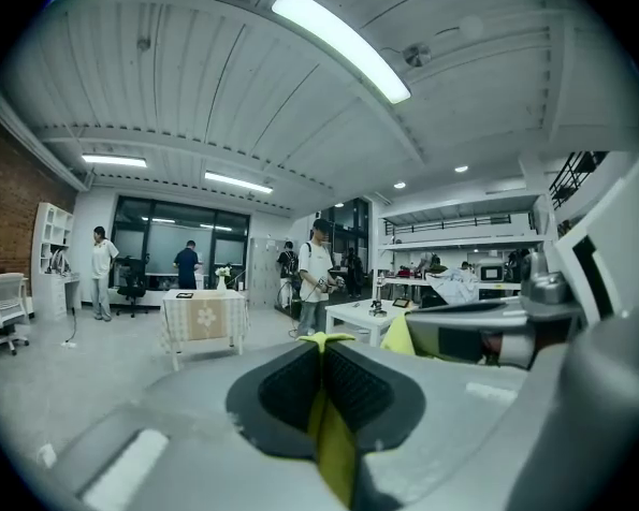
Point (199,204) or the small table at (204,317), which one's closer? Don't guess: give "None" if it isn't shown.
the small table at (204,317)
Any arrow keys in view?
no
Checking: how far is point (166,246) from my camera right now? Answer in centimeters.
309 cm
